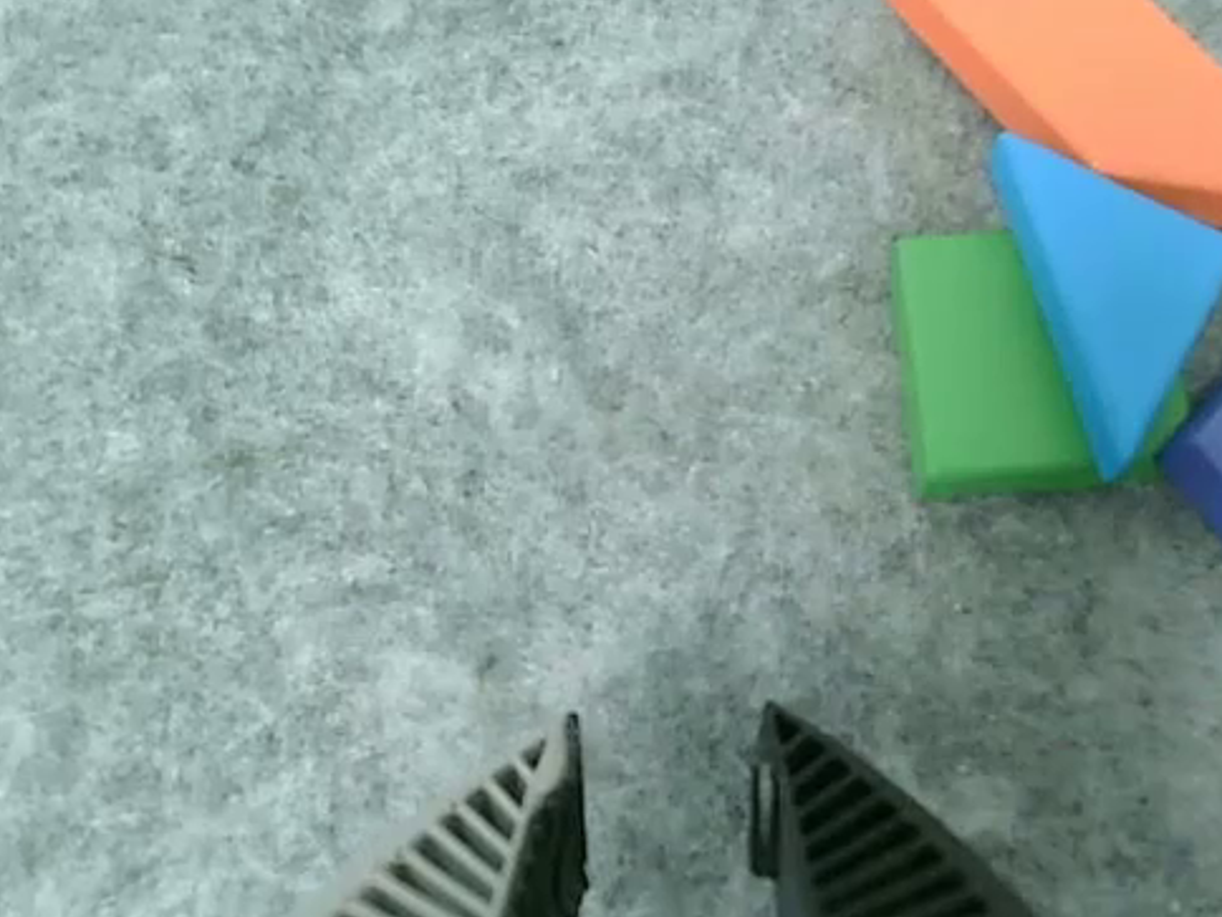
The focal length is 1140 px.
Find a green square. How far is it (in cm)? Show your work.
Pixel: (975, 365)
Edge pixels: (984, 232), (1008, 491)
Size in pixels = √((1008 - 984)² + (491 - 232)²) = 260 px
Real size ≈ 3.4 cm
Depth = focal length × real size / size in pixels = 1140 × 3.4 / 260 = 14.9 cm
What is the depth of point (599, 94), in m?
0.167
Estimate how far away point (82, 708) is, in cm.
15.1
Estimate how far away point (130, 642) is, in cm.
15.3
